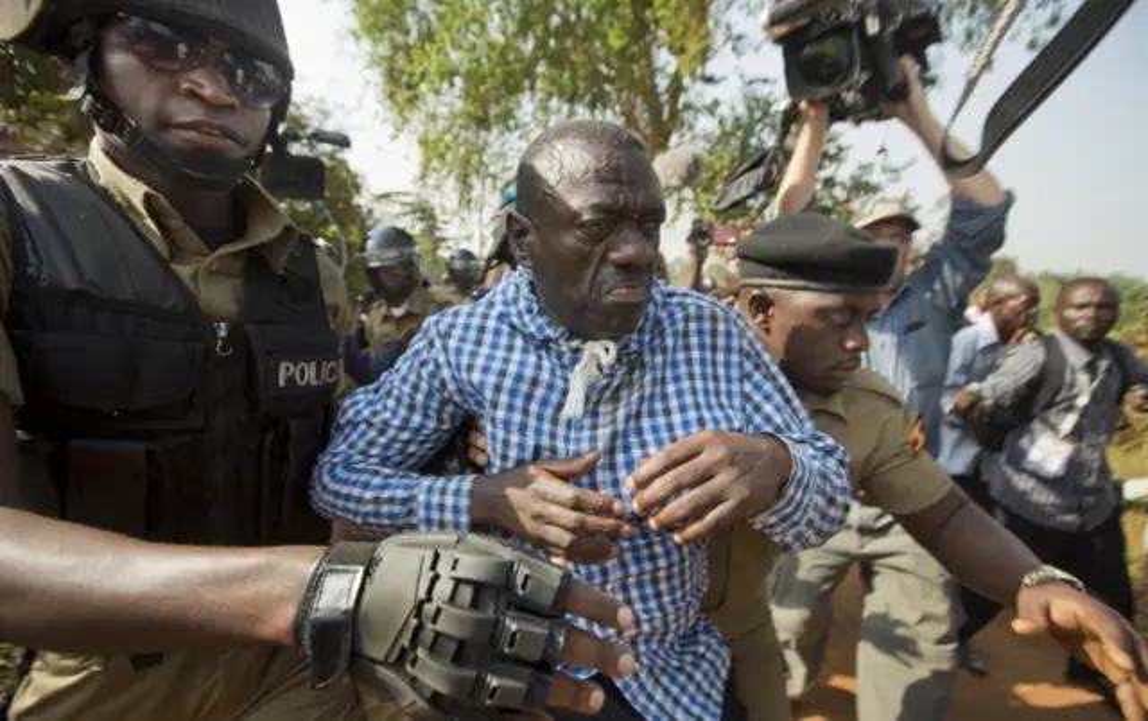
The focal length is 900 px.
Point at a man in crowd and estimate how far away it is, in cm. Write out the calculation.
Location: (967, 368)
Edge pixels: (960, 662), (996, 278)
Size in pixels = √((996 − 960)² + (662 − 278)²) = 386 px
Real size ≈ 145.0 cm
Distance = focal length × real size / size in pixels = 900 × 145.0 / 386 = 338.1 cm
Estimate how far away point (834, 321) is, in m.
1.724
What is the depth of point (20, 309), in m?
1.211
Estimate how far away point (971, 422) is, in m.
2.931
